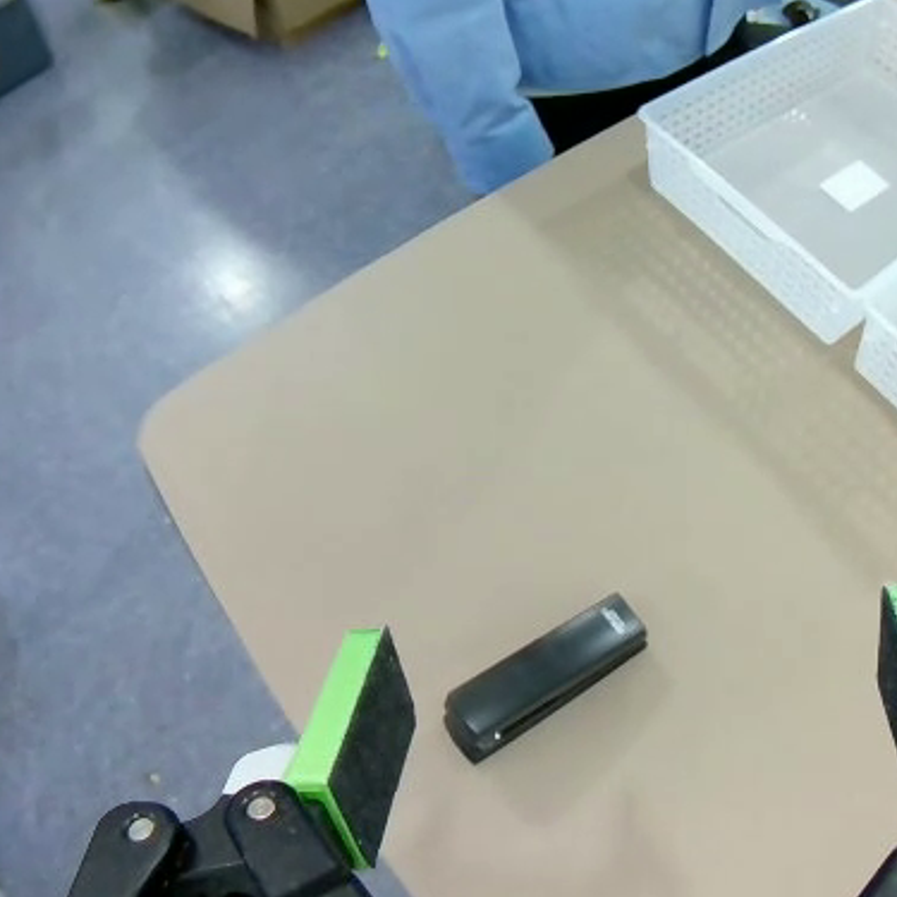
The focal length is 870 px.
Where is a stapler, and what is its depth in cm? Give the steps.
Position in the image: (544, 675)
Opposite edges: (452, 736), (635, 613)
Size in the image = √((635 − 452)² + (736 − 613)²) = 220 px
Real size ≈ 11.7 cm
Depth = focal length × real size ÷ size in the image = 870 × 11.7 ÷ 220 = 46.3 cm
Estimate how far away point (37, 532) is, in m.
1.467
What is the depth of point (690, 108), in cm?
62.5
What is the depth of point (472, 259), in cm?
62.8
